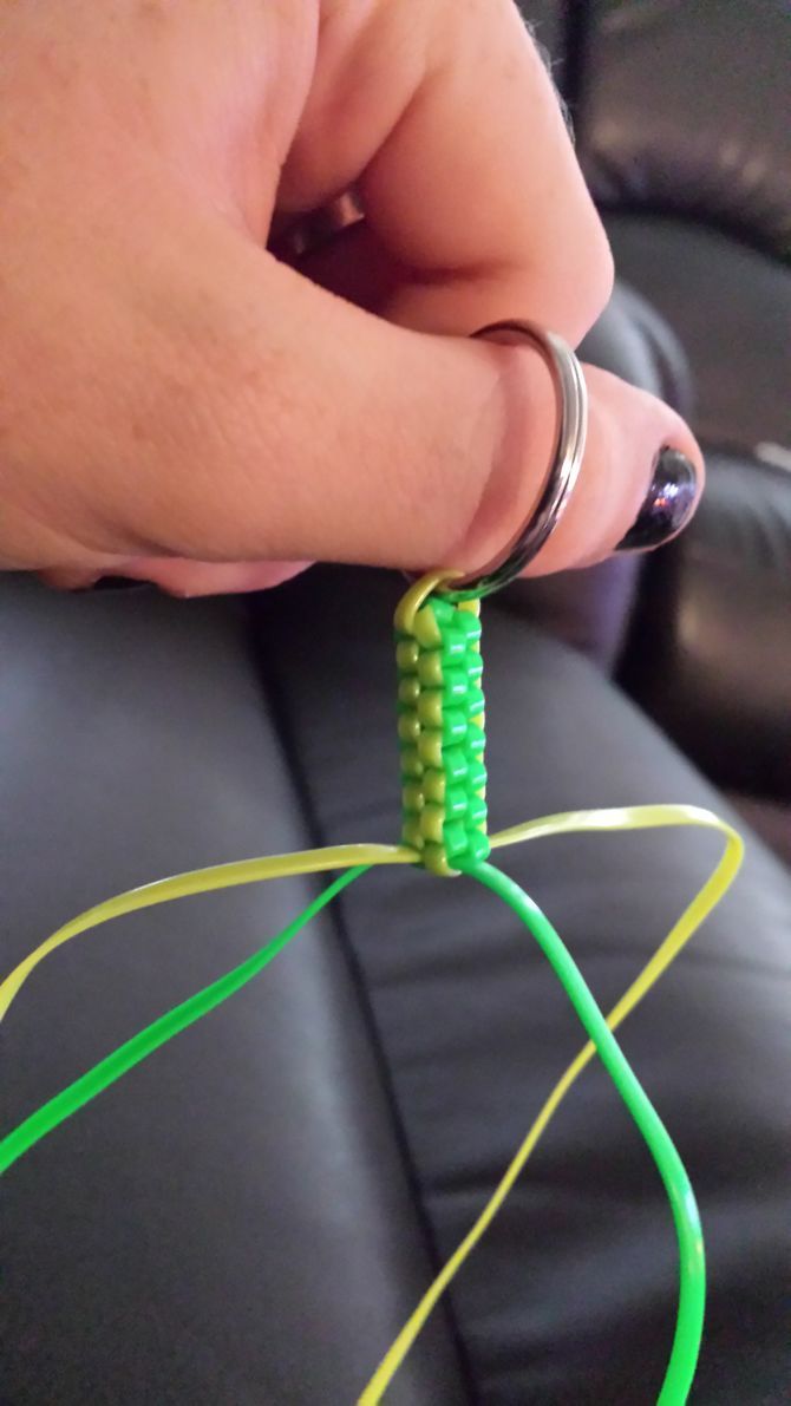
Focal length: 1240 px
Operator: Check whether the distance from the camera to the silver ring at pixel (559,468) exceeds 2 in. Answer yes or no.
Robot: Yes
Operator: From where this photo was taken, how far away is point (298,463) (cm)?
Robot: 13.0 cm
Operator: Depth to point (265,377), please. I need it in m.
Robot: 0.124 m
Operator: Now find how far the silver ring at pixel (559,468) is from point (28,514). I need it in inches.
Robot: 2.2 in
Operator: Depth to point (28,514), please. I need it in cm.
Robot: 13.3 cm
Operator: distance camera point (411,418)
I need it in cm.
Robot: 13.5 cm
